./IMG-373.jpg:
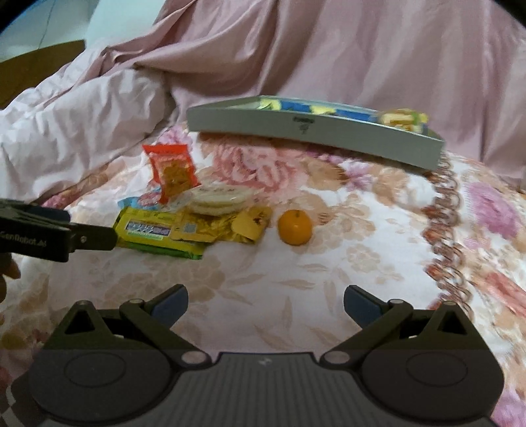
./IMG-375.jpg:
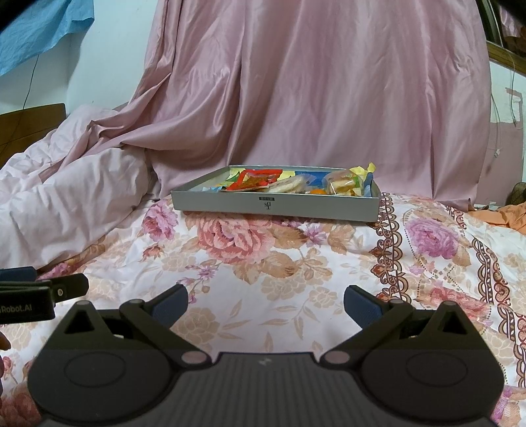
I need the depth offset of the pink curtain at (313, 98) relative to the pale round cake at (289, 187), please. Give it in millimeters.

by 240 mm

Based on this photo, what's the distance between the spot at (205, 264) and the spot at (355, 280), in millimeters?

Roughly 226 mm in a straight line.

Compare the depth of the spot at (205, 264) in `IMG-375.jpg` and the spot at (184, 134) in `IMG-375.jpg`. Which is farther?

The spot at (184, 134) in `IMG-375.jpg` lies farther out.

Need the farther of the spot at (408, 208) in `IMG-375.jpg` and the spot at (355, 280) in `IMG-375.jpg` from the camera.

It's the spot at (408, 208) in `IMG-375.jpg`.

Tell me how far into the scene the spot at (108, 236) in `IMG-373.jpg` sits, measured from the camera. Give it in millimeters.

Looks like 161 mm.

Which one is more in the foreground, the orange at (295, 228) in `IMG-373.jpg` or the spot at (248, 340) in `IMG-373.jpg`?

The spot at (248, 340) in `IMG-373.jpg` is closer.

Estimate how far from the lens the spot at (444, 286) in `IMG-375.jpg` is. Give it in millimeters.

Its depth is about 258 mm.

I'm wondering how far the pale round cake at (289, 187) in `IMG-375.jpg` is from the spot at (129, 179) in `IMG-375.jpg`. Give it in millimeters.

About 379 mm.

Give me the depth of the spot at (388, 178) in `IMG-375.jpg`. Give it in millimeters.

Maybe 631 mm.

